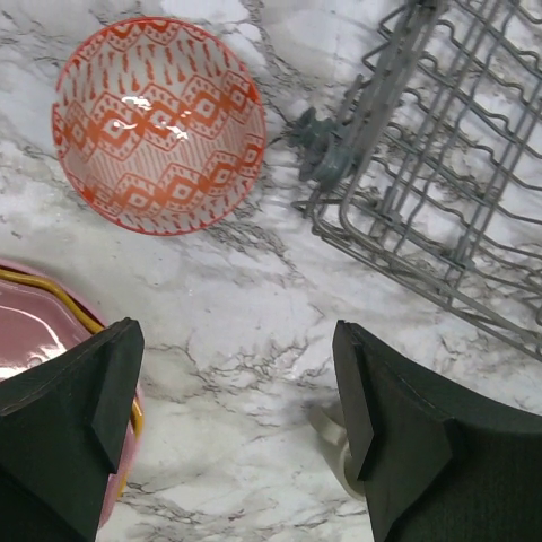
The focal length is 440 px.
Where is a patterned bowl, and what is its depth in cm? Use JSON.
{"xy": [158, 117], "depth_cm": 28.8}
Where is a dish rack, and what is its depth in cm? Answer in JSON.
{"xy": [460, 168], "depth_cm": 37.1}
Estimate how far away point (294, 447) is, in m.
0.36
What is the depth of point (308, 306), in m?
0.35
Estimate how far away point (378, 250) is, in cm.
33.7
